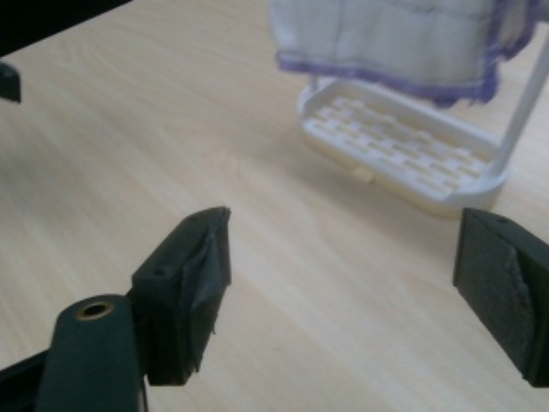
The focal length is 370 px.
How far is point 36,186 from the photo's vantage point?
0.32 m

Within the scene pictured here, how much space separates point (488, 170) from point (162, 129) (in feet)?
0.87

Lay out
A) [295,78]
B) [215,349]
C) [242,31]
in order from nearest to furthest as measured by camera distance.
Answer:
[215,349], [295,78], [242,31]

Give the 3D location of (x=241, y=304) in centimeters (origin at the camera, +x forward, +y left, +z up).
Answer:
(22.4, 1.9, -5.8)

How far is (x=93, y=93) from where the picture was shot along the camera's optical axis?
0.40 metres

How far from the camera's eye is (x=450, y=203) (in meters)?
0.23

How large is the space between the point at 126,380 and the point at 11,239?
0.29m

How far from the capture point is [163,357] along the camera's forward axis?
0.07 meters

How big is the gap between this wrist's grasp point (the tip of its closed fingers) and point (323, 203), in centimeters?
15.1

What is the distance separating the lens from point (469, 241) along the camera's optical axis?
89 mm

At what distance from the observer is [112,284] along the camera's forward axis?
0.25 m

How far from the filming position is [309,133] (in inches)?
11.46

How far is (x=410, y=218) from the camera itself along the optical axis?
242 millimetres

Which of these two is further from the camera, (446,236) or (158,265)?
(446,236)

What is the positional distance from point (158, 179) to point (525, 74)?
0.33 m

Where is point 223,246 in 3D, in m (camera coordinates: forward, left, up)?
(0.093, 0.012, -0.010)

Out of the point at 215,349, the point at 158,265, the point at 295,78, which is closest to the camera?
the point at 158,265

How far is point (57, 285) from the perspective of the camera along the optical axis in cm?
25.4

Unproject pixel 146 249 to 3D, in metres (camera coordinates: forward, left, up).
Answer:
(0.261, 0.086, -0.030)

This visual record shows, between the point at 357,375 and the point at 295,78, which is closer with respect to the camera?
the point at 357,375

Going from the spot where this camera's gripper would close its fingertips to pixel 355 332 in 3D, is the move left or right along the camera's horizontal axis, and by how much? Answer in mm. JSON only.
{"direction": "right", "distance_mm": 26}

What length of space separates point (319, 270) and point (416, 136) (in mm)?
129

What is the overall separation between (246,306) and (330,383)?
65 millimetres

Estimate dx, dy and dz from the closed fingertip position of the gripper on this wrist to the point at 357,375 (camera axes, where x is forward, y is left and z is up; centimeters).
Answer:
(7.7, -2.4, -8.0)

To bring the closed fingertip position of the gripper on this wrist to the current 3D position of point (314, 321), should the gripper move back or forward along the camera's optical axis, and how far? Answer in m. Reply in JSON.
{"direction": "forward", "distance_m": 0.098}

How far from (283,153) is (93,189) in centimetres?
15.3
